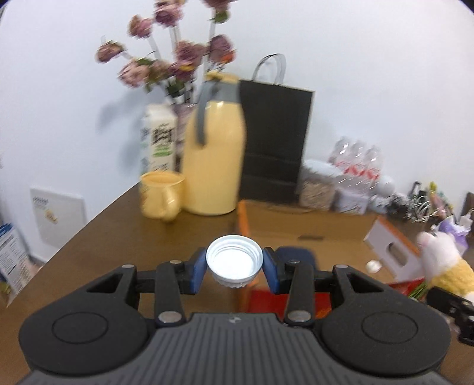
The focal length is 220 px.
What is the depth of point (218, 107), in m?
0.424
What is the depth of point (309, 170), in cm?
56.9
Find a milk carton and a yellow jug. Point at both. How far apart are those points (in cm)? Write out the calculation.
Milk carton: at (158, 139), depth ≈ 51.3 cm
Yellow jug: at (213, 166), depth ≈ 45.4 cm
Gap across the image ≈ 16.5 cm
Depth gap = 51.3 - 45.4 = 5.9 cm
Straight-line distance = sqrt(gap across the image^2 + depth gap^2) = sqrt(16.5^2 + 5.9^2) = 17.5 cm
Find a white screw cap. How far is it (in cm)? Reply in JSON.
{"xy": [235, 261], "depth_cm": 13.5}
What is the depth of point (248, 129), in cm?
56.9
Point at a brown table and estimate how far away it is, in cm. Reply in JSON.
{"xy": [124, 237], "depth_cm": 36.4}
